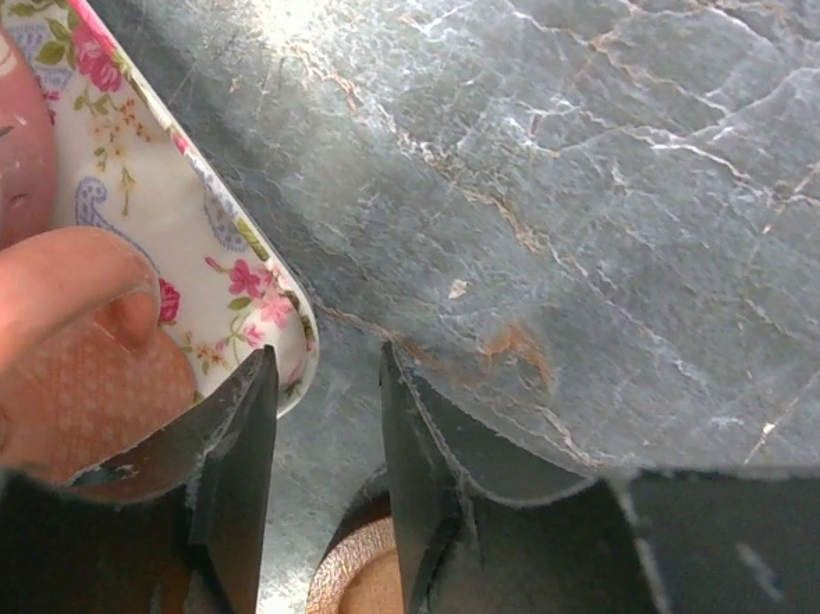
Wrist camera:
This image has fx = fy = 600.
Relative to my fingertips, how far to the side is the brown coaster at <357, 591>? Should be 0.8 cm right.
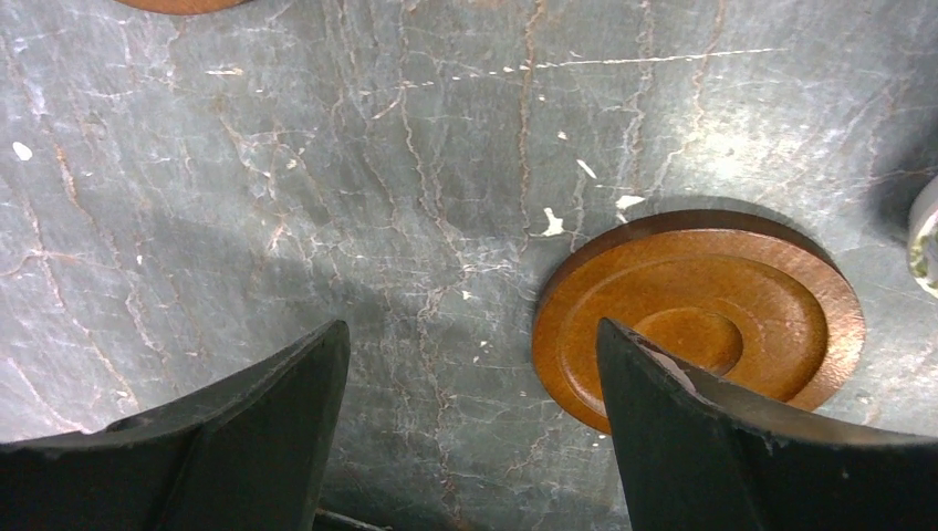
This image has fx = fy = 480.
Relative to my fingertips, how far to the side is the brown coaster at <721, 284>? Should be 8.1 cm right.
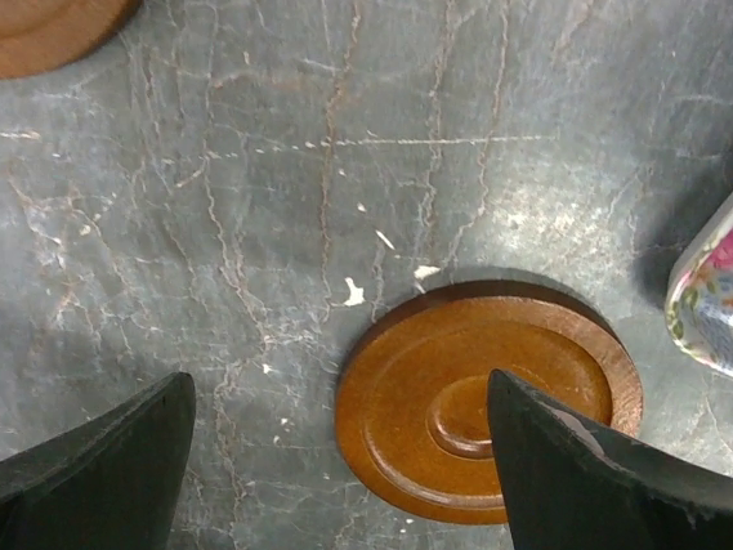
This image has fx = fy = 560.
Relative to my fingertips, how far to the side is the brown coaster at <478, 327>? Should be 4.6 cm right.
